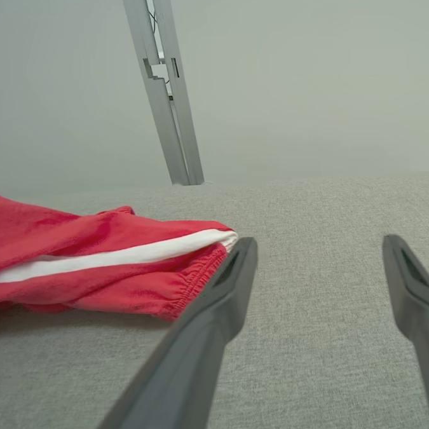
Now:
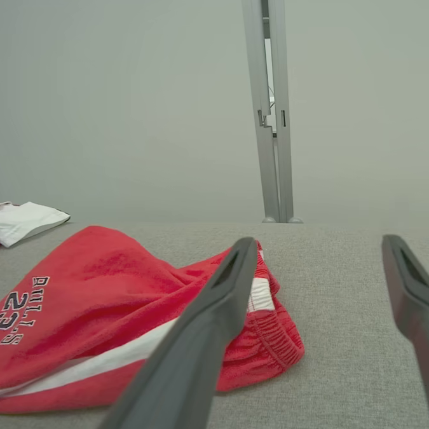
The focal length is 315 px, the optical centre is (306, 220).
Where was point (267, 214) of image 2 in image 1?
[173, 179]
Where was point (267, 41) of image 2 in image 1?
out of view
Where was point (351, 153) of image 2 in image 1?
[258, 105]
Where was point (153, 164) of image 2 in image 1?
[25, 130]
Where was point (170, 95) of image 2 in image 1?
[32, 44]
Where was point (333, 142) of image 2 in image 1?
[237, 93]
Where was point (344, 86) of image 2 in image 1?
[241, 28]
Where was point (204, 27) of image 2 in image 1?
out of view
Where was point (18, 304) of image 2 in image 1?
out of view
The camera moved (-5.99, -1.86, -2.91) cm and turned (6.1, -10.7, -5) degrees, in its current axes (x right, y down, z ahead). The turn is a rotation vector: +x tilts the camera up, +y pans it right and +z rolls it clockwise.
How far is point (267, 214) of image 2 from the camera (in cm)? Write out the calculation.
Match in image 1: (173, 179)
Lens distortion: small
With the camera's turn undone = (173, 179) rotated by (-6.1, 10.7, 5) degrees = (241, 206)
Disparity in x = 241 − 267 = -26 px
Pixels from centre = 241 − 306 = -65 px
Depth = (focal length × move right − pixels from centre × move ahead) / disparity = (315 × (-5.99) − (-65) × (-2.91)) / (-26) = (-1886.85 − 189.15) / (-26) = -2076 / (-26) = 79.8 cm
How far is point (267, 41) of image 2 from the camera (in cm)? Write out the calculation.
Match in image 1: out of view, so can't triangulate
Depth by eye ≈ 64.3 cm
